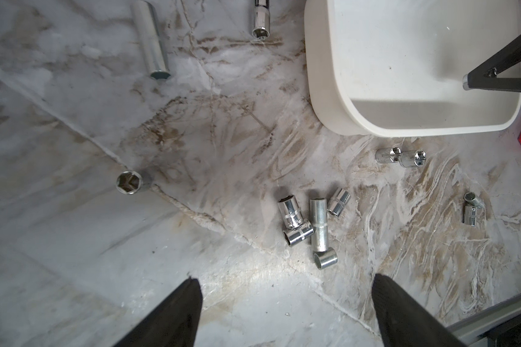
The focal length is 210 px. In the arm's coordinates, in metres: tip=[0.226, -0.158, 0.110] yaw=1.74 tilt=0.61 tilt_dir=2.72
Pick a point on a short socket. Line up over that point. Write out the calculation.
Short socket: at (340, 197)
Spot straight below the gripper: (247, 233)
Offset right in the picture ≈ 0.090 m
Offset up in the picture ≈ 0.029 m
Picture right, in the arm's axes = (cos(yaw), sin(yaw)) = (cos(1.74), sin(1.74)) = (-0.168, 0.986)
Picture up, in the arm's axes = (-sin(yaw), cos(yaw)) = (-0.986, -0.168)
Move = offset right * picture right + offset up * picture up = 0.090 * (-0.168, 0.986) + 0.029 * (-0.986, -0.168) = (-0.044, 0.084) m
Target = tip + move = (0.226, -0.158) + (-0.044, 0.084) = (0.182, -0.074) m
Distance to move = sqrt((-0.044)^2 + 0.084^2) = 0.095 m
Lined up already (within 0.02 m)? 0.095 >= 0.02, so no
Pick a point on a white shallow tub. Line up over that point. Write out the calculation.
White shallow tub: at (397, 38)
Spot straight below the gripper: (247, 233)
Offset right in the picture ≈ 0.177 m
Offset up in the picture ≈ 0.203 m
Picture right, in the arm's axes = (cos(yaw), sin(yaw)) = (cos(1.74), sin(1.74)) = (-0.168, 0.986)
Picture up, in the arm's axes = (-sin(yaw), cos(yaw)) = (-0.986, -0.168)
Move = offset right * picture right + offset up * picture up = 0.177 * (-0.168, 0.986) + 0.203 * (-0.986, -0.168) = (-0.230, 0.140) m
Target = tip + move = (0.226, -0.158) + (-0.230, 0.140) = (-0.004, -0.018) m
Distance to move = sqrt((-0.230)^2 + 0.140^2) = 0.269 m
Lined up already (within 0.02 m)? 0.269 >= 0.02, so no
